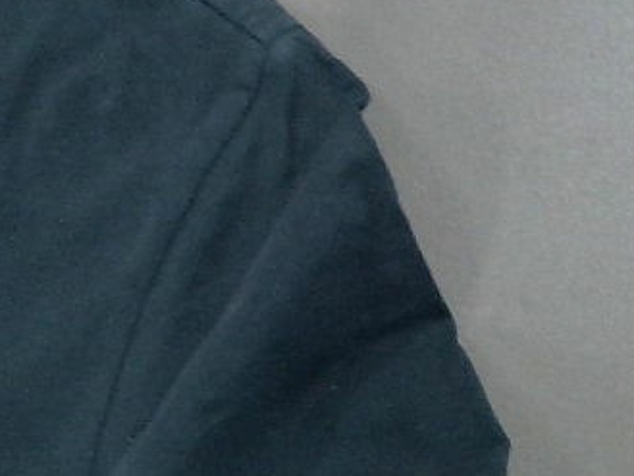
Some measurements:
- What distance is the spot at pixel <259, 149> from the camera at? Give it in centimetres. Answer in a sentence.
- The distance from the camera to the spot at pixel <259, 149> is 26.0 centimetres.
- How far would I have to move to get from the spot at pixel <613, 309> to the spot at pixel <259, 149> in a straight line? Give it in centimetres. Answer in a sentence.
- The actual distance between the spot at pixel <613, 309> and the spot at pixel <259, 149> is close to 11.0 centimetres.
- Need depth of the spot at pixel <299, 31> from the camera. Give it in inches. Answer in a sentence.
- The camera sees the spot at pixel <299, 31> at a depth of 10.7 inches.
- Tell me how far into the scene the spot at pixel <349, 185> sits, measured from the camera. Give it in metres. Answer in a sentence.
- Seen from the camera, the spot at pixel <349, 185> lies at a depth of 0.247 metres.
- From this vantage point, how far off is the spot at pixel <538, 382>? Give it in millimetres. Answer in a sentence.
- The spot at pixel <538, 382> lies at roughly 246 millimetres from the camera.
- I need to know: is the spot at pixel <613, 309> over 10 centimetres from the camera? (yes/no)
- yes
